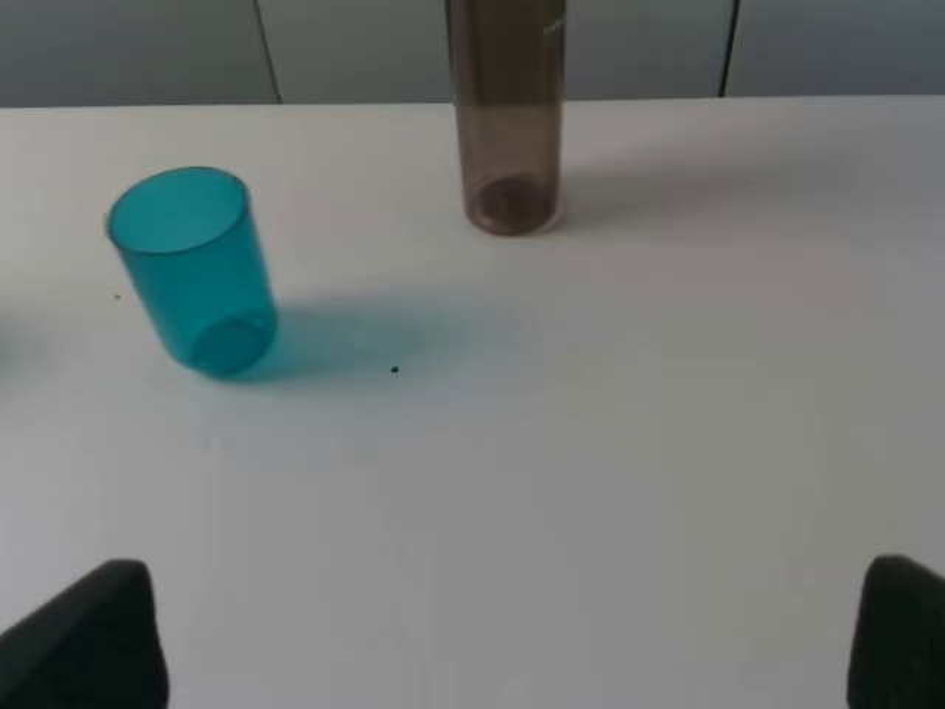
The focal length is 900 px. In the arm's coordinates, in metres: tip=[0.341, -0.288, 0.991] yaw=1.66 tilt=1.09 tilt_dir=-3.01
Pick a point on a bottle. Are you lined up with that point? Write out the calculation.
Bottle: pixel (507, 43)
Spot straight below the gripper: below the picture
Error right in the picture: about 0.014 m
Error up in the picture: about 0.385 m
Picture right, in the arm's axes = (cos(yaw), sin(yaw)) = (cos(1.66), sin(1.66)) = (-0.089, 0.996)
Picture up, in the arm's axes = (-sin(yaw), cos(yaw)) = (-0.996, -0.089)
Move = error right * picture right + error up * picture up = 0.014 * (-0.089, 0.996) + 0.385 * (-0.996, -0.089) = (-0.385, -0.020) m
Goal = tip + move = (0.341, -0.288) + (-0.385, -0.020) = (-0.044, -0.308) m
Distance to move = sqrt((-0.385)^2 + (-0.020)^2) = 0.386 m
Lined up (within 0.02 m)? 0.386 >= 0.02, so no
